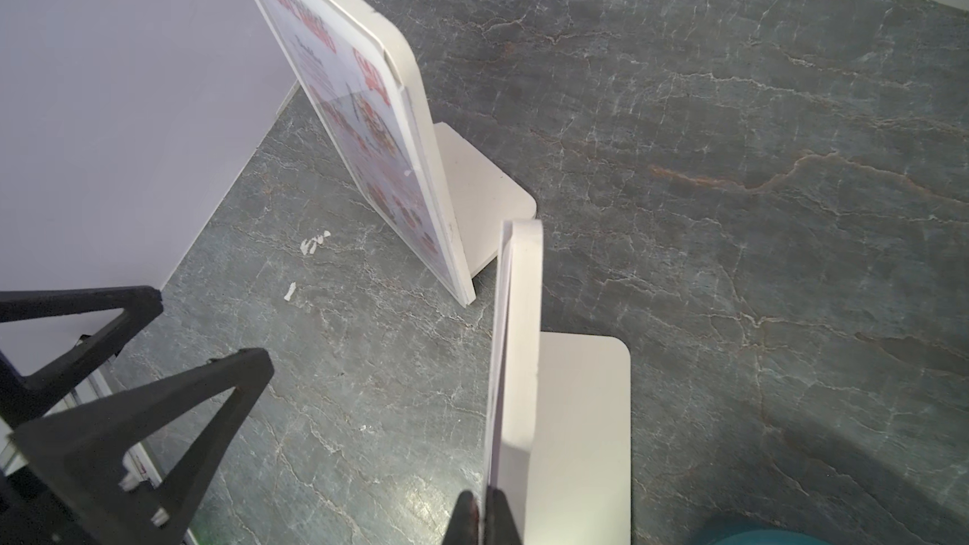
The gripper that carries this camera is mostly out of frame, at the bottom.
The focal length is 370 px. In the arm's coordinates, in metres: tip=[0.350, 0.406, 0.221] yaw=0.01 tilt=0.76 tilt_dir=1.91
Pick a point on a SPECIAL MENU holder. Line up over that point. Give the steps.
SPECIAL MENU holder: at (442, 196)
Going straight down, the gripper lands at: (558, 442)
Offset right in the image ≈ -0.042 m
Offset up in the image ≈ 0.125 m
Image right, in the arm's axes = (cos(yaw), sin(yaw)) = (cos(0.01), sin(0.01)) = (1.000, 0.010)
Image up, in the arm's axes = (-sin(yaw), cos(yaw)) = (-0.010, 1.000)
Move = offset right · image right + offset up · image up = -0.042 · (1.000, 0.010) + 0.125 · (-0.010, 1.000) = (-0.043, 0.125) m
Goal = tip + move = (0.350, 0.406) + (-0.043, 0.125) = (0.307, 0.531) m
Length of the move = √((-0.043)² + 0.125²) = 0.132 m
Lined up before the move (within 0.02 m)? 0.132 ≥ 0.02, so no
